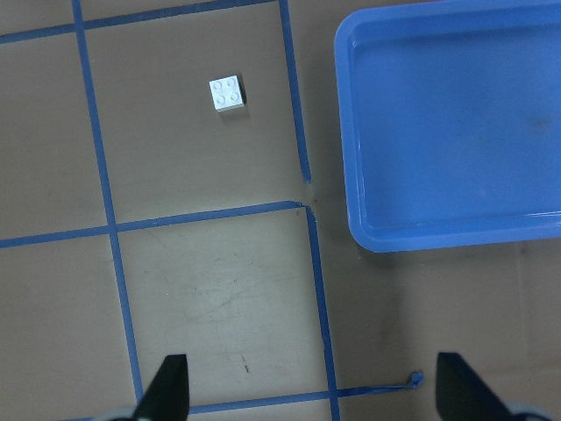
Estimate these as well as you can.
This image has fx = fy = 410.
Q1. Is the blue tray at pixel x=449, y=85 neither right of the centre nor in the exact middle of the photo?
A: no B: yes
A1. A

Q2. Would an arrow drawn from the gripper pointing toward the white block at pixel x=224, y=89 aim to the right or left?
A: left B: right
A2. A

